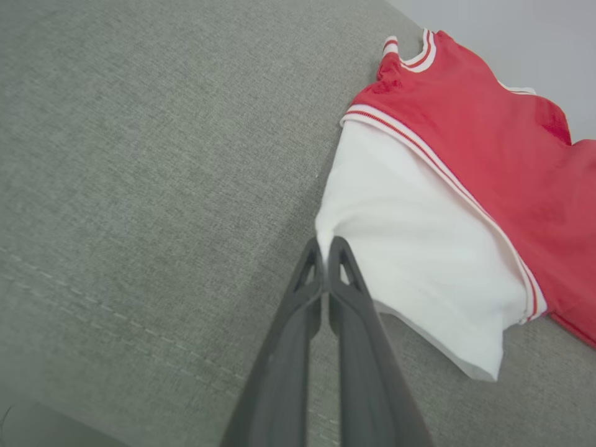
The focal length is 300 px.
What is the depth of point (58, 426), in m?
0.096
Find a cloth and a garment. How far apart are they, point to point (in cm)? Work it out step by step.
Cloth: pixel (442, 274), depth: about 14.4 cm
Garment: pixel (484, 131), depth: about 21.3 cm
Gap in the image plane: about 10.5 cm
Depth gap = 21.3 - 14.4 = 6.9 cm
Distance = sqrt(gap in the image plane^2 + depth gap^2) = sqrt(10.5^2 + 6.9^2) = 12.6 cm
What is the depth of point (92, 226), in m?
0.114
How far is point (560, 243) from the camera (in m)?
0.203
